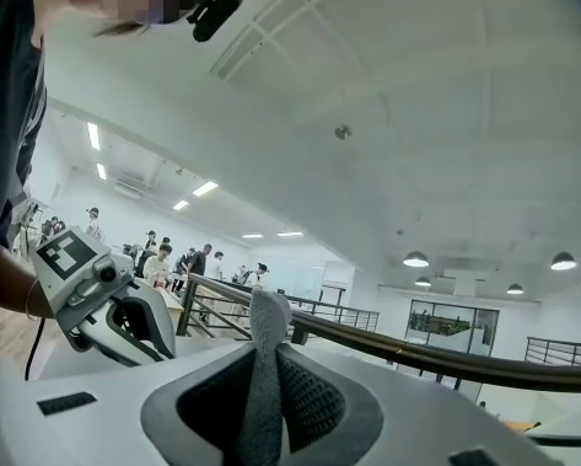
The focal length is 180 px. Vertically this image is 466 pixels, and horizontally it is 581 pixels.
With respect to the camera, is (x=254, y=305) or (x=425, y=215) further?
(x=425, y=215)

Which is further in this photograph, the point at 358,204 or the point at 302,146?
the point at 358,204

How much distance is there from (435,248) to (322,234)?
3.75 m

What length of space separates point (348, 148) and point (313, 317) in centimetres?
295.0

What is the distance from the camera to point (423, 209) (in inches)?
143.42

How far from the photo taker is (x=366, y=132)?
262.4cm

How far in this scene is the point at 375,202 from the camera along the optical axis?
12.848ft

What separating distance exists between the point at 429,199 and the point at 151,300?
4.42 metres

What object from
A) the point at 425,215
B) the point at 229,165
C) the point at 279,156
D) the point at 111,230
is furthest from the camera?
the point at 111,230

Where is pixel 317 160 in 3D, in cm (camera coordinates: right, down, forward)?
(47.5, -124.8, 315.9)

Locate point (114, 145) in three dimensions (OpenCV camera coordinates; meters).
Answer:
(-4.419, -2.445, 3.418)

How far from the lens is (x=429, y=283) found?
191.96 inches

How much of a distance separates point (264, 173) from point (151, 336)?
2572mm

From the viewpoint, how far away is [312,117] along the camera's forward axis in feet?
8.47

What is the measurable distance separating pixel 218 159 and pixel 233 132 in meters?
0.43

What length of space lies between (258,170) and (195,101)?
1155mm

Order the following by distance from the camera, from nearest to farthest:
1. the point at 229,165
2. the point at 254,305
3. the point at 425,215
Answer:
1. the point at 254,305
2. the point at 229,165
3. the point at 425,215

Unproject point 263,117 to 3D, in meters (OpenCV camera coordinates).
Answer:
(-0.339, -1.616, 2.401)

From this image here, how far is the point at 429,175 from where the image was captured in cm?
292.1

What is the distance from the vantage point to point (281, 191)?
2.76 m

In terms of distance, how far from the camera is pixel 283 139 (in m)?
2.65

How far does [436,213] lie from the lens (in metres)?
3.58

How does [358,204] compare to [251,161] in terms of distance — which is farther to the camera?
[358,204]
